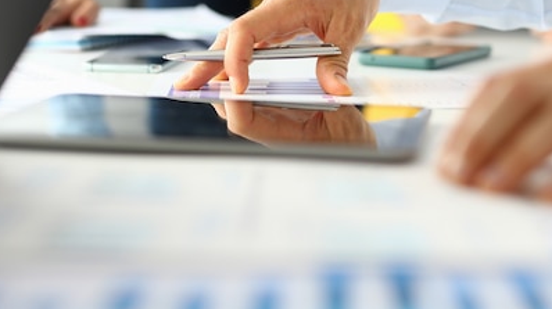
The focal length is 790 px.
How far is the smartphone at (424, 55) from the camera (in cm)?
93.3
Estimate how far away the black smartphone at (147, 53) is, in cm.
89.1
